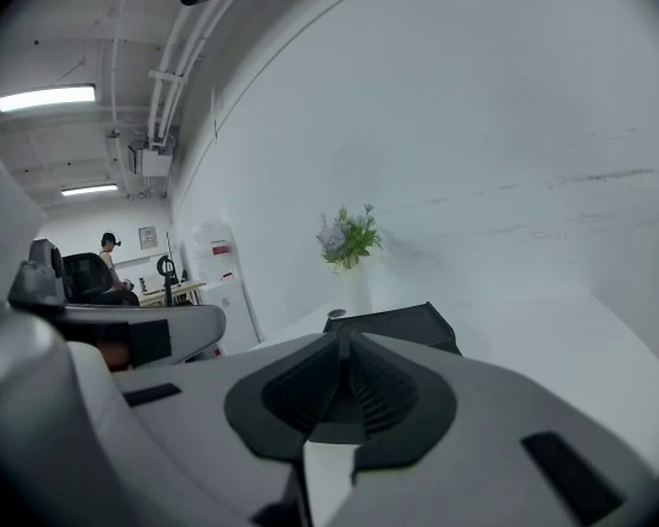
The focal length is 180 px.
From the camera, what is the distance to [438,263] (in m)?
0.470

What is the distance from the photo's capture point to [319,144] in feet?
2.054

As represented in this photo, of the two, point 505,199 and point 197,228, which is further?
point 197,228

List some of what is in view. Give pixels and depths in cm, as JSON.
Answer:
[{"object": "box", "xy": [394, 323], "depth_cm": 35.7}]

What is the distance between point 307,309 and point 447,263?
66.5 centimetres

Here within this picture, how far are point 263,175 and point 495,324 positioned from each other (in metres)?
1.151

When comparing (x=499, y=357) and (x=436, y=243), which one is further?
(x=436, y=243)

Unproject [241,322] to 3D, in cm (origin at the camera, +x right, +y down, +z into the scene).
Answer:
(-67.7, 46.0, 133.6)

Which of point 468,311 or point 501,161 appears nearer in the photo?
point 501,161

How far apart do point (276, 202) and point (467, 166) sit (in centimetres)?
81.3

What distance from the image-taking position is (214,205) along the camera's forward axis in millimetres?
1477

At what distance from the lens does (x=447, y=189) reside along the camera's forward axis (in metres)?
0.404

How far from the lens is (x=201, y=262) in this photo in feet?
3.957

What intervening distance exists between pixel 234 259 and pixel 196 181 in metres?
1.304

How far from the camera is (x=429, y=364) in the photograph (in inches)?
2.66

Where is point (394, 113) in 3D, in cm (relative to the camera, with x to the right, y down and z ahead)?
(19.2, -45.5, 42.6)

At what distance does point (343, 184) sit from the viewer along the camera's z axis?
605mm

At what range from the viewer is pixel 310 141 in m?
0.651
